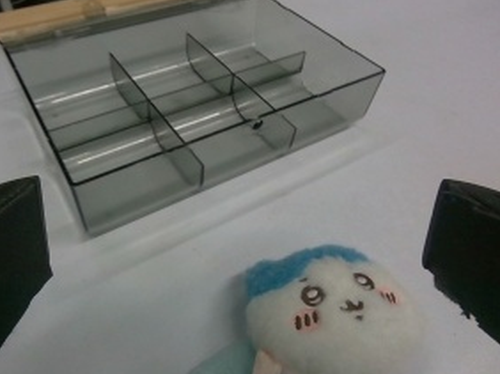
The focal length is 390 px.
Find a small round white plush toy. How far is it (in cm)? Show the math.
Pixel: (332, 316)
Edge pixels: (247, 317), (421, 317)
Size in the image = 421 - 247 = 174 px
True size ≈ 6.2 cm
Depth = focal length * true size / size in the image = 390 * 6.2 / 174 = 13.9 cm
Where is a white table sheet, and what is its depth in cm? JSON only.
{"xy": [463, 27], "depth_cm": 35.9}
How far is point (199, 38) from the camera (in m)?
0.288
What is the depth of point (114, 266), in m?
0.178
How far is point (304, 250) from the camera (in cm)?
15.8
